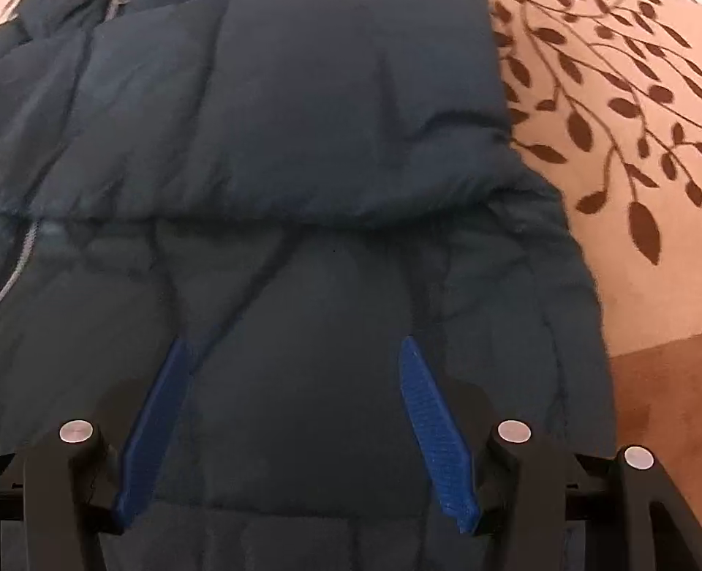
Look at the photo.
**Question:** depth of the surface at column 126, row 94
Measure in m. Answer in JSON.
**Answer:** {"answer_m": 0.211}

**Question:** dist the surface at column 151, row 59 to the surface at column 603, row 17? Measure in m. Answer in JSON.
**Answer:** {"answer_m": 0.348}

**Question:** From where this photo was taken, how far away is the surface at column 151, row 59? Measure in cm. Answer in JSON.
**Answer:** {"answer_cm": 21.8}

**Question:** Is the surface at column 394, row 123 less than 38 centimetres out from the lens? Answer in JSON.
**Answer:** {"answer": true}

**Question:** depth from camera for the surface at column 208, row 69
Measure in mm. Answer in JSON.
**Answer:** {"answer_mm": 207}

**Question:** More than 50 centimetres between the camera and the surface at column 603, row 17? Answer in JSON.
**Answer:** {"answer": false}

